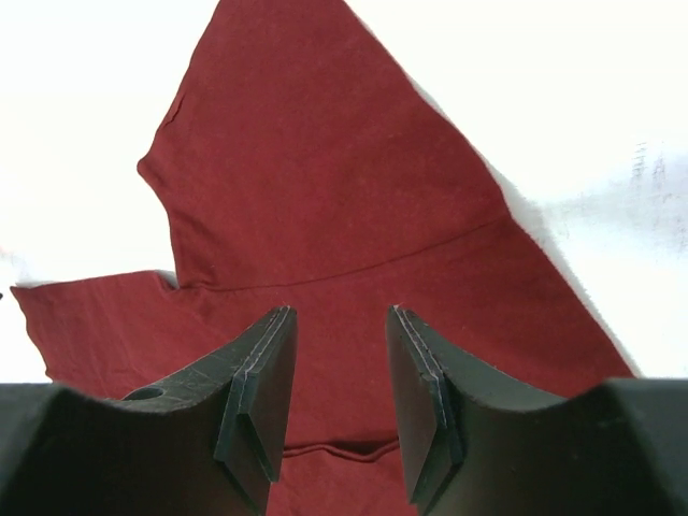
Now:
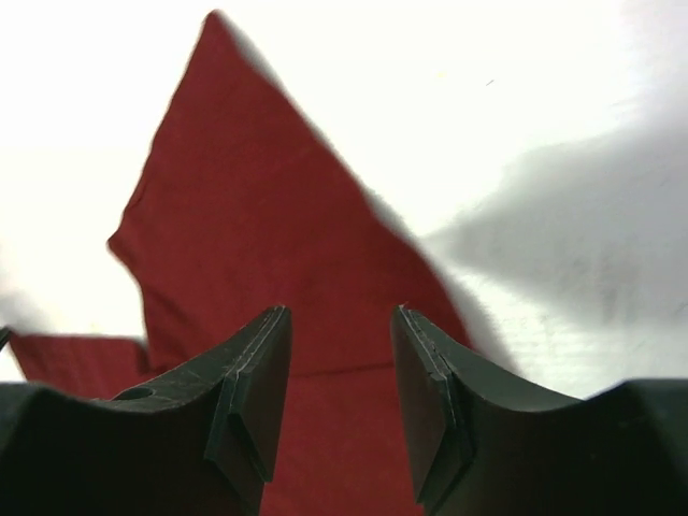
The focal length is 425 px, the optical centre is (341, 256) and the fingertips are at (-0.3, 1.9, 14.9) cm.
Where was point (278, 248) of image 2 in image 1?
[317, 146]
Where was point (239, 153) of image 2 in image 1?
[282, 52]
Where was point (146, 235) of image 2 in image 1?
[178, 154]
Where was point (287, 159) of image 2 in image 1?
[333, 52]
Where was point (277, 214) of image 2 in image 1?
[319, 111]
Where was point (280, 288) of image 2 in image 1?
[316, 188]
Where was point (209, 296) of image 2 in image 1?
[241, 207]
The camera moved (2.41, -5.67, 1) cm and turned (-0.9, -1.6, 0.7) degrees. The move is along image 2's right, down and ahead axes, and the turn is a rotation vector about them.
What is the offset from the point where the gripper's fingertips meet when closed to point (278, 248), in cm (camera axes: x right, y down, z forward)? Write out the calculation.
Same point in image 1: (317, 146)
Lens distortion: small
Corrected for the turn = (317, 146) rotated by (0.9, 1.6, -0.7) degrees = (327, 139)
Parallax in y = 139 - 248 = -109 px
Pixels from centre = 139 - 256 = -117 px
Depth = (focal length * move down - pixels from centre * move ahead) / parallax = (425 * (-5.67) - (-117) * 1) / (-109) = (-2409.75 - (-117)) / (-109) = -2292.75 / (-109) = 21.0 cm
Right of the camera = (x - centre x) * depth / focal length = (278 - 341) * 21.0 / 425 = -3.1 cm
Down from the camera = (y - centre y) * depth / focal length = (248 - 256) * 21.0 / 425 = -0.4 cm
From the fingertips = (right, down, depth) - fingertips = (-3.1, -0.4, 21.0) - (-0.3, 1.9, 14.9) = (-2.8, -2.3, 6.1) cm
Between the fingers? no
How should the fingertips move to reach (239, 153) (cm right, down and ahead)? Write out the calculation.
Same point in image 1: (282, 52)
Lens distortion: small
Corrected for the turn = (282, 52) rotated by (0.9, 1.6, -0.7) degrees = (291, 45)
Parallax in y = 45 - 153 = -108 px
Pixels from centre = 45 - 256 = -211 px
Depth = (focal length * move down - pixels from centre * move ahead) / parallax = (425 * (-5.67) - (-211) * 1) / (-108) = (-2409.75 - (-211)) / (-108) = -2198.75 / (-108) = 20.4 cm
Right of the camera = (x - centre x) * depth / focal length = (239 - 341) * 20.4 / 425 = -4.9 cm
Down from the camera = (y - centre y) * depth / focal length = (153 - 256) * 20.4 / 425 = -4.9 cm
From the fingertips = (right, down, depth) - fingertips = (-4.9, -4.9, 20.4) - (-0.3, 1.9, 14.9) = (-4.6, -6.8, 5.5) cm
Between the fingers? no
